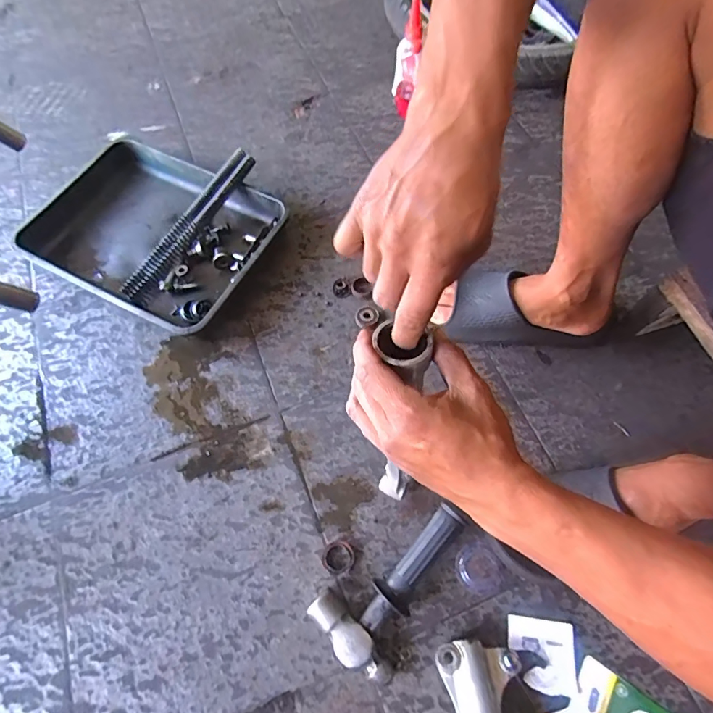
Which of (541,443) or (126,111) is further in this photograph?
(126,111)

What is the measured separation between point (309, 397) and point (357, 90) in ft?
2.132

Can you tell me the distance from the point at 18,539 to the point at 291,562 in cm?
33.2

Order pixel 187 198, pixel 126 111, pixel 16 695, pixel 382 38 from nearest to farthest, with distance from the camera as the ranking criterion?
1. pixel 16 695
2. pixel 187 198
3. pixel 126 111
4. pixel 382 38

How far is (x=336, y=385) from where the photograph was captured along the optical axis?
59.8 centimetres

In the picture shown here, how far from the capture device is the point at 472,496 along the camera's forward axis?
0.945 feet

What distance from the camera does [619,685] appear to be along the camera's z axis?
0.445 m

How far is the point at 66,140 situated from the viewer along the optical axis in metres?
0.815

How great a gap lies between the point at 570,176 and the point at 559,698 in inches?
20.84

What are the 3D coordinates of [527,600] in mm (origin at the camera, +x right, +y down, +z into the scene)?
(193, 274, 483)

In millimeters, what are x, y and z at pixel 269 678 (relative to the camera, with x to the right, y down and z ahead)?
(-92, 342, 456)

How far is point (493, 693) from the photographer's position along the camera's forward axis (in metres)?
0.423

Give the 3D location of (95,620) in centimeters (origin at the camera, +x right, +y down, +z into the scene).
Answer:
(-29.2, 29.5, 48.0)

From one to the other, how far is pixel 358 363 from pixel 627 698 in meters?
0.462

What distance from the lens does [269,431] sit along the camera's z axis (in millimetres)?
570

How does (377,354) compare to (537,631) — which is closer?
(377,354)

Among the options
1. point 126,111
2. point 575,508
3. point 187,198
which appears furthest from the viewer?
point 126,111

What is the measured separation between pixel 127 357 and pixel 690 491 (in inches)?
27.50

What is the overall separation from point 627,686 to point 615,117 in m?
0.544

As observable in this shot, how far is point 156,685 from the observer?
455 mm

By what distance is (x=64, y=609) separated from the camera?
485mm

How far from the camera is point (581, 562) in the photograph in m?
0.265

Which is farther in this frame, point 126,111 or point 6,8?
point 6,8
